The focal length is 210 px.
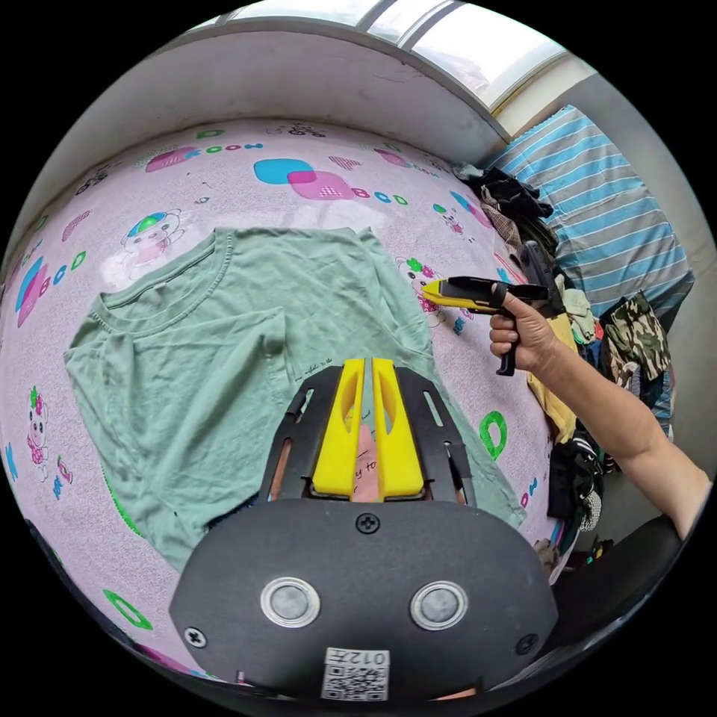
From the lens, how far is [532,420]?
396mm

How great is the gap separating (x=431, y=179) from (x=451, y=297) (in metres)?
0.680

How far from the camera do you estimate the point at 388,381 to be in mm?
105

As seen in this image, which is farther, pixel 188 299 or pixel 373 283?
pixel 373 283

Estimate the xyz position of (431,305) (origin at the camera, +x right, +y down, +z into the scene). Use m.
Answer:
(0.123, -0.102, 0.343)

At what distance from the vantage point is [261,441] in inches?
7.54

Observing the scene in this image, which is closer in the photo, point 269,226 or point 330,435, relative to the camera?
point 330,435

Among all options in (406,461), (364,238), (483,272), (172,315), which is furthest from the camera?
(483,272)

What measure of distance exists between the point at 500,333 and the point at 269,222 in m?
0.377

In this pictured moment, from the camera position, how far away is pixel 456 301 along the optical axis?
0.887 ft

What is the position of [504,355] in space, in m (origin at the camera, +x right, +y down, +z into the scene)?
(0.203, -0.012, 0.256)

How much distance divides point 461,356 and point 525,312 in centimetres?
14.1

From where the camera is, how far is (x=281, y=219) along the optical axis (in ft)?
0.905

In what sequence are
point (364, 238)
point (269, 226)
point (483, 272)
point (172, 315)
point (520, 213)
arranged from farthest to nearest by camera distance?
1. point (520, 213)
2. point (483, 272)
3. point (364, 238)
4. point (269, 226)
5. point (172, 315)

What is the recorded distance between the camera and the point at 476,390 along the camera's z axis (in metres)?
0.332

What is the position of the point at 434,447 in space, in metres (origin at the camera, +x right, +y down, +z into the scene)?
(0.028, 0.031, 0.072)

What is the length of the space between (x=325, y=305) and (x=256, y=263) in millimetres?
109

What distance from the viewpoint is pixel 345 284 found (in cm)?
28.4

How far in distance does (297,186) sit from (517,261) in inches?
31.46

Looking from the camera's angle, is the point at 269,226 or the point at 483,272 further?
the point at 483,272

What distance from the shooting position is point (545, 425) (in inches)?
16.67

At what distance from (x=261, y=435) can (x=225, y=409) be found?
4.4cm

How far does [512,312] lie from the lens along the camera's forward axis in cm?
22.5
